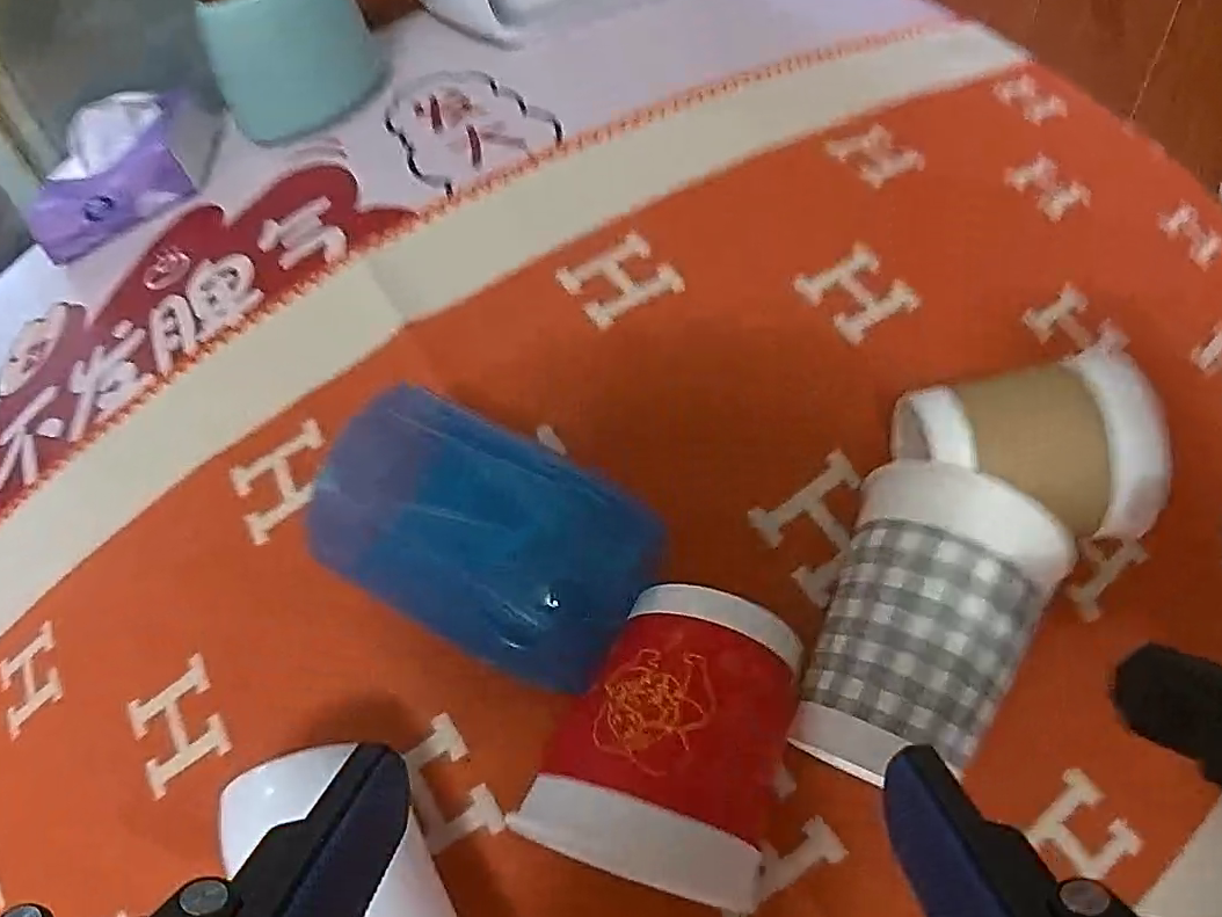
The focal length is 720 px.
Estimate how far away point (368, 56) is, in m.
0.39
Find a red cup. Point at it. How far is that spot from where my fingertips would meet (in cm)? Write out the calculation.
Where the fingertips would meet: at (648, 739), depth ≈ 13.1 cm
Red cup: at (656, 783), depth ≈ 16.8 cm
Forward = object depth − fingertip depth = 16.8 − 13.1 = 3.7 cm
Right of the fingertips ≈ 0.2 cm
Down from the fingertips ≈ 2.1 cm
Distance = √(forward² + right² + down²) = √(3.7² + 0.2² + 2.1²) = 4.3 cm
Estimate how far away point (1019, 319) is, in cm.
30.2
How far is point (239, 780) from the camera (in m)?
0.18
